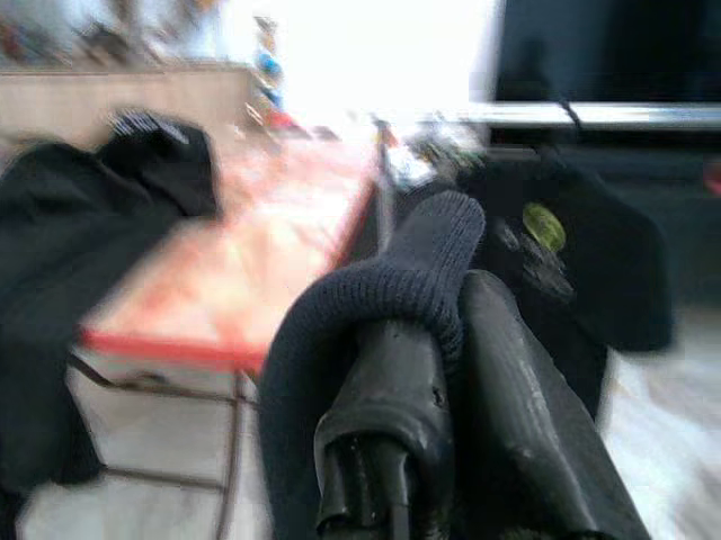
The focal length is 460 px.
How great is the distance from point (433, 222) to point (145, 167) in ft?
1.459

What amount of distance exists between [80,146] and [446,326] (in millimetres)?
487

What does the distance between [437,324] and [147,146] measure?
0.479m

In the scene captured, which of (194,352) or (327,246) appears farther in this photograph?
(327,246)

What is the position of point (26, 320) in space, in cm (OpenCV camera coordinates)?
(-22.6, 3.9, 30.3)

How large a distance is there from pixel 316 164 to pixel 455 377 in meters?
0.789

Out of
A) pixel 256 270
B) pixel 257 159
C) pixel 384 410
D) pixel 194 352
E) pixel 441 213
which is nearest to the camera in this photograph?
pixel 384 410

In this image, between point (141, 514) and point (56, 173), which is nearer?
point (56, 173)

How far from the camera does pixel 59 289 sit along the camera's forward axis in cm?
32.8

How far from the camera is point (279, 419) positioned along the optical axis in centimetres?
7.9

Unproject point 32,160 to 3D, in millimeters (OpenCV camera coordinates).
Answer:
(-309, -96, 423)

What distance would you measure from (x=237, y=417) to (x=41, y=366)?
0.604 m

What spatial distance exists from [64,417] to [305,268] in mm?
211

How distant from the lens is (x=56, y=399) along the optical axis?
1.028 ft

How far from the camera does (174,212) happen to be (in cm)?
46.1

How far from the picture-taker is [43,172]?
1.382ft

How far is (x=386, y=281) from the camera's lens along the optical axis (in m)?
0.066

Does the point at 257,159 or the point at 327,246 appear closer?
the point at 327,246

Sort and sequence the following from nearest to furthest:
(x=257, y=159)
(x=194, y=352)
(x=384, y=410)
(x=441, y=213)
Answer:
(x=384, y=410)
(x=441, y=213)
(x=194, y=352)
(x=257, y=159)

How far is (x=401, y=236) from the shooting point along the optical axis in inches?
3.44

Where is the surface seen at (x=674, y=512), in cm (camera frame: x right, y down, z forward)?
(69.0, 55.6, 100.8)

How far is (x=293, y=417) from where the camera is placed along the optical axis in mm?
77

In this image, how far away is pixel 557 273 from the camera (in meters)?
0.792
